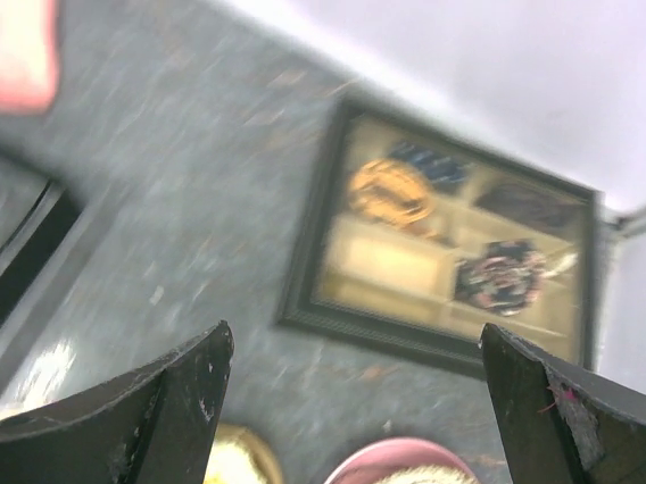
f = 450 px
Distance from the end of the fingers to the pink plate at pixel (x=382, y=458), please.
33.2 cm
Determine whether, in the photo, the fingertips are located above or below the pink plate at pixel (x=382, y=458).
above
